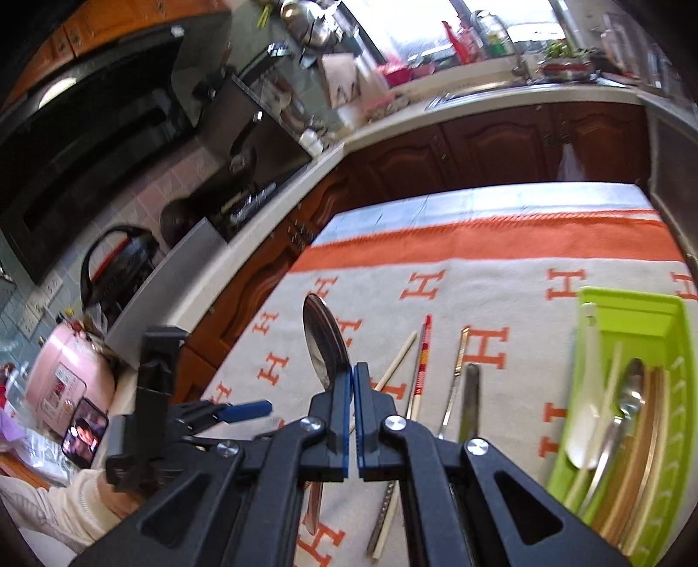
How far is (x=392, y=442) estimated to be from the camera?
7.4cm

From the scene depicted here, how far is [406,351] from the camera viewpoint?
0.265 metres

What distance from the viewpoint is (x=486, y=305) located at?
0.250 metres

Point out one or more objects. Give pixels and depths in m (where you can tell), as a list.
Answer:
- pale worktop [393,124]: 0.720 m
- black range hood [87,127]

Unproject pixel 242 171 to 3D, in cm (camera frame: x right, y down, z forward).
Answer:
(-32.2, -38.7, 68.8)

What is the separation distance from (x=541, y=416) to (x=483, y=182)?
0.814 m

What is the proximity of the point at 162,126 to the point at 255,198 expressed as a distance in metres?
0.595

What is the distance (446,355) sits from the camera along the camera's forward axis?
239 mm

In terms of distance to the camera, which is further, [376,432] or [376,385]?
[376,385]

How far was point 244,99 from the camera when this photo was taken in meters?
0.643

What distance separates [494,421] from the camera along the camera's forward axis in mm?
173

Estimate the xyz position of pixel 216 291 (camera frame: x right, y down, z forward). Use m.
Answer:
(-0.271, -0.019, 0.492)

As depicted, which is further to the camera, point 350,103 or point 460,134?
point 350,103

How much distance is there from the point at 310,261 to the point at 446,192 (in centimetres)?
59.8

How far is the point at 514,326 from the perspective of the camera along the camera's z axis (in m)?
0.219

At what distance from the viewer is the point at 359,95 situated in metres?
0.976

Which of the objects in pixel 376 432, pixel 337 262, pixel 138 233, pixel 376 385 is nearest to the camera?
pixel 376 432

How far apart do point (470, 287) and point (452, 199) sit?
9.06 inches
